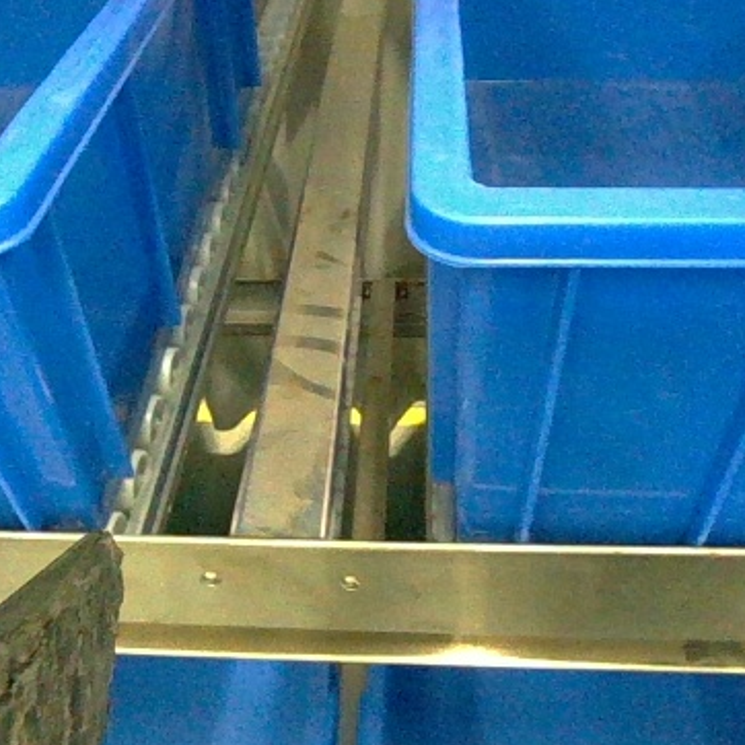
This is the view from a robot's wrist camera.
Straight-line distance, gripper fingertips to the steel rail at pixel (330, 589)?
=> 0.217 m
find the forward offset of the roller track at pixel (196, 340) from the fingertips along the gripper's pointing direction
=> 0.288 m
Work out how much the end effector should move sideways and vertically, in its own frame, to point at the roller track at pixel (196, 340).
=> 0.093 m to the left, 0.123 m down
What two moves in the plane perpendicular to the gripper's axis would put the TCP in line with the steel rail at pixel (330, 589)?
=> 0.022 m to the left, 0.156 m down
